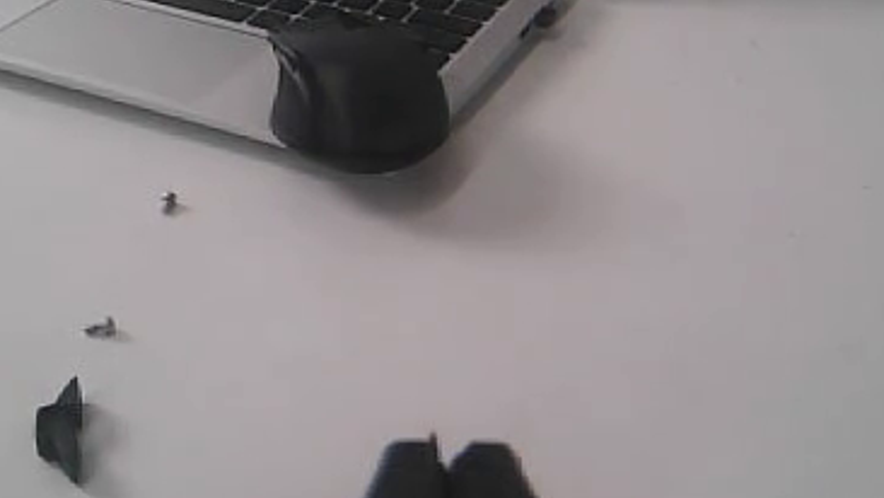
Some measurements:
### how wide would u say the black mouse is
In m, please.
0.065

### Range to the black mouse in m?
0.440

